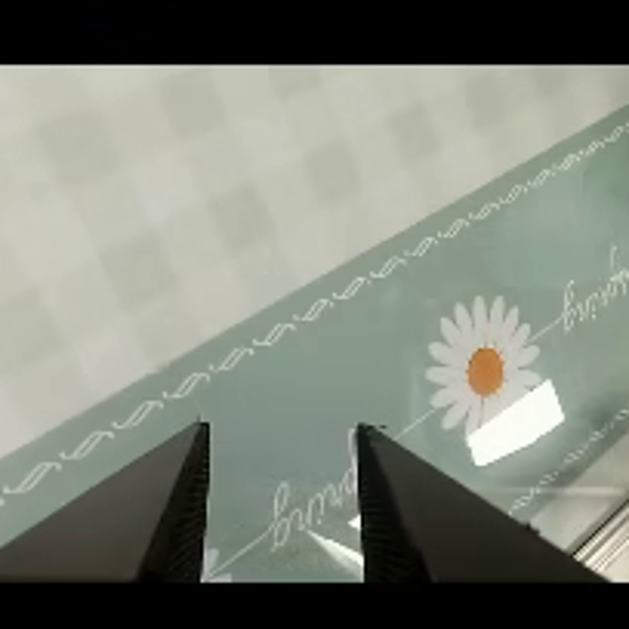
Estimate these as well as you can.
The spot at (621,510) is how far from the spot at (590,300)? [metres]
My estimate is 0.189 metres.
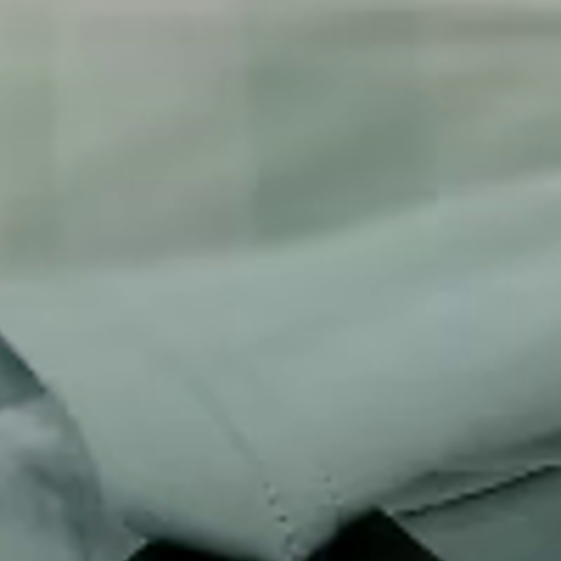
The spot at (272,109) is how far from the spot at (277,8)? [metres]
My estimate is 0.023 metres.
